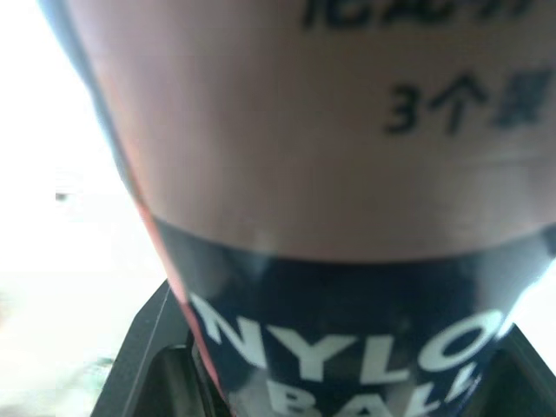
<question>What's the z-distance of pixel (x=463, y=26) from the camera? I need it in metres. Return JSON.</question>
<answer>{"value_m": 0.04}</answer>
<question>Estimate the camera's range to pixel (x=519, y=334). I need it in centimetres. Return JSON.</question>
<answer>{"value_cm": 8}</answer>
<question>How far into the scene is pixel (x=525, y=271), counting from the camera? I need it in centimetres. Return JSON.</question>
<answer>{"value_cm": 7}</answer>
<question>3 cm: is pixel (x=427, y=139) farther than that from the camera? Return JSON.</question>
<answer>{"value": true}</answer>
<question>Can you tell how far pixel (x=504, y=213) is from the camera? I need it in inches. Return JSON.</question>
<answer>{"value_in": 2}</answer>
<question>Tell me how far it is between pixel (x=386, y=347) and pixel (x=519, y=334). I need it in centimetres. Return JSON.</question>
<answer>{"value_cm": 3}</answer>
